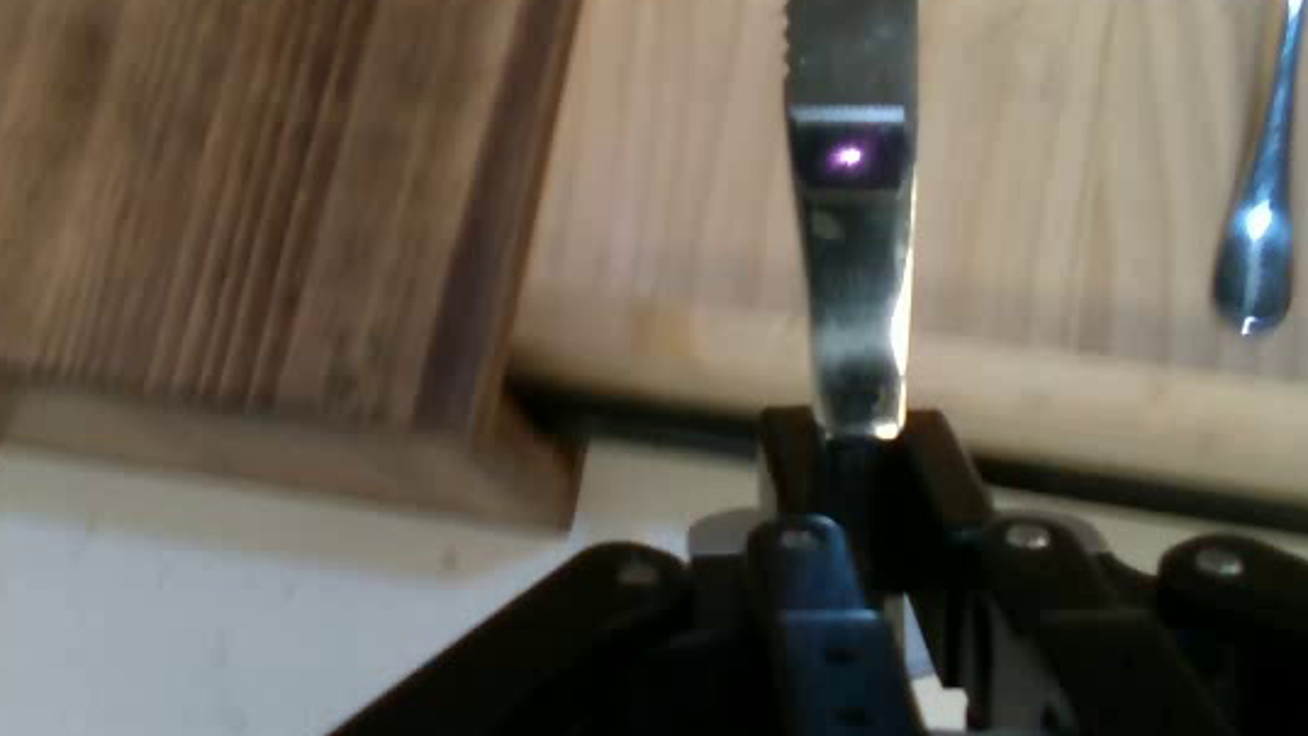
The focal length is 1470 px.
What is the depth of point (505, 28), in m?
0.371
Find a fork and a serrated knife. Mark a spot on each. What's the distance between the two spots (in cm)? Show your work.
Fork: at (1258, 227), depth ≈ 43.4 cm
Serrated knife: at (853, 20), depth ≈ 14.7 cm
Offset across the image ≈ 16.9 cm
Depth offset = 43.4 − 14.7 = 28.7 cm
Distance = √(offset across the image² + depth offset²) = √(16.9² + 28.7²) = 33.3 cm
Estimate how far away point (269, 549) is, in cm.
47.3
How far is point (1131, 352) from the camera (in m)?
0.431
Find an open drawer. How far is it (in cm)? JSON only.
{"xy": [1031, 140], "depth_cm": 45.6}
